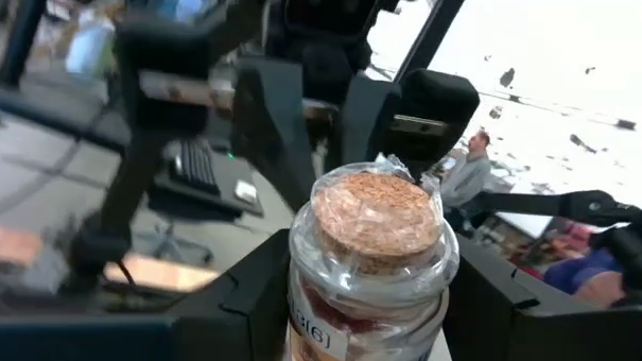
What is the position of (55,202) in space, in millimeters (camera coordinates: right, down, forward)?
(-596, 49, 774)

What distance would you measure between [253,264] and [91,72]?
140.3 centimetres

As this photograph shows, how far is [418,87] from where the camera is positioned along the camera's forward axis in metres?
0.189

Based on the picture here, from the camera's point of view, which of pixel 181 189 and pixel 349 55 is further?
pixel 181 189

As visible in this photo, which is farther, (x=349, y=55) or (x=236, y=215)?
(x=236, y=215)

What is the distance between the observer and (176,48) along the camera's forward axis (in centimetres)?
15.9

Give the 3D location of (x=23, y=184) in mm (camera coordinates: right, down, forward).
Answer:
(-669, 8, 777)

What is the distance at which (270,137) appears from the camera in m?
0.158

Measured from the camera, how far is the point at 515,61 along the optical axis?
3.535 metres

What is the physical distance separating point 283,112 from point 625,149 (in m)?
3.754

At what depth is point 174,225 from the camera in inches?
37.10

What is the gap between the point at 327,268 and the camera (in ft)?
0.233

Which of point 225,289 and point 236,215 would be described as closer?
point 225,289

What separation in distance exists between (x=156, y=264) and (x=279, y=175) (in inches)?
27.76

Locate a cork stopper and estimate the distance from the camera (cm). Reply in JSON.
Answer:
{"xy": [376, 212], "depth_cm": 7.3}

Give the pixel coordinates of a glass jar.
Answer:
[371,274]

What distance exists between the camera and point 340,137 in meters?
0.161

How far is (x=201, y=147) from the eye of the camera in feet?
4.441

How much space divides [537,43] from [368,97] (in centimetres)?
405.4
